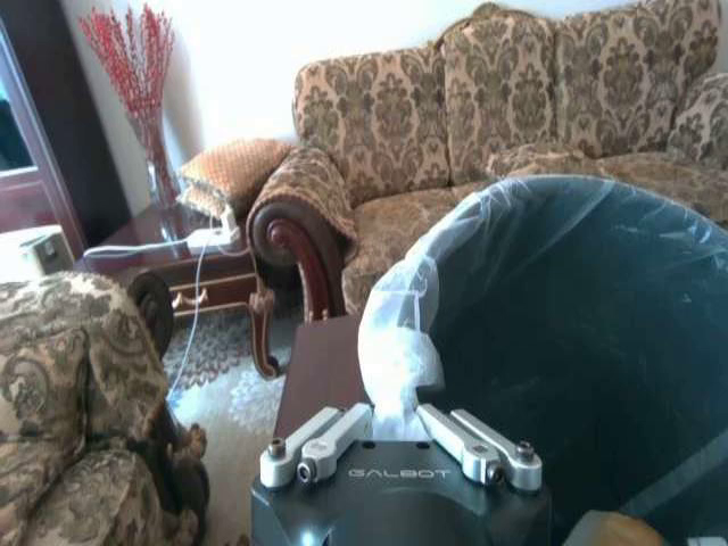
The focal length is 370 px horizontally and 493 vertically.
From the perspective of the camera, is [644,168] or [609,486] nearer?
[609,486]

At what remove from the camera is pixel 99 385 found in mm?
845

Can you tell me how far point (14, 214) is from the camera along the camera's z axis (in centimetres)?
183.8

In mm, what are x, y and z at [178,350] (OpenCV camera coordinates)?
(-1007, 302, 1929)

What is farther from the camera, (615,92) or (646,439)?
(615,92)

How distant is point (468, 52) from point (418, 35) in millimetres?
355

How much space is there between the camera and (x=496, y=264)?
0.252 m

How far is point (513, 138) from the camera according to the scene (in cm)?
184.7

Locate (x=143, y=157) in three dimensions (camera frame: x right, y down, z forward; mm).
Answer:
(-1208, -469, 1964)

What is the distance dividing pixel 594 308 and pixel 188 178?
1.872 m

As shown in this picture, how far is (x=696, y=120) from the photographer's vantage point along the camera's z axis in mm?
1719

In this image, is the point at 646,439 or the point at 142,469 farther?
the point at 142,469

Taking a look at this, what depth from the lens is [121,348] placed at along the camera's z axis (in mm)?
890

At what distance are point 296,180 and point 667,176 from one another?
1.543 m

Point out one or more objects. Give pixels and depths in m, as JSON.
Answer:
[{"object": "plastic bag", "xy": [398, 340], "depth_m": 0.188}, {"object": "trash bin", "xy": [569, 340], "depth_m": 0.279}]

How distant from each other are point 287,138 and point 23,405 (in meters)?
1.633

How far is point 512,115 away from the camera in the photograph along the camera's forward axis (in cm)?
183.1

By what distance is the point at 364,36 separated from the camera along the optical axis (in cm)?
202.2
